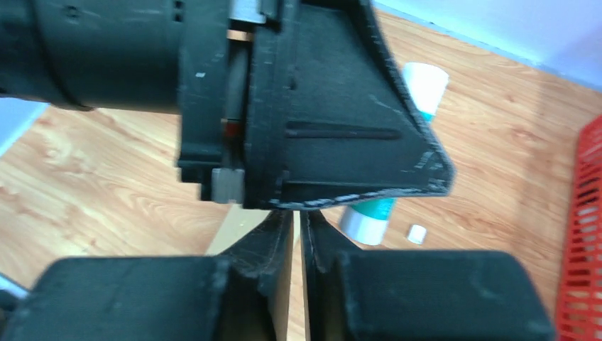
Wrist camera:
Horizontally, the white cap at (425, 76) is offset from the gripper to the right.
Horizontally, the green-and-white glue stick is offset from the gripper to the right.
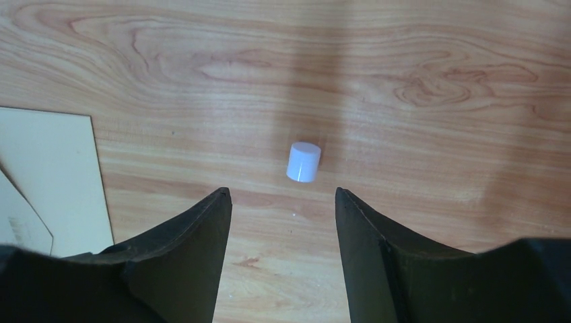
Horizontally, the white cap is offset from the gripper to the right.
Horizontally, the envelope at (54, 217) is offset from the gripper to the left.
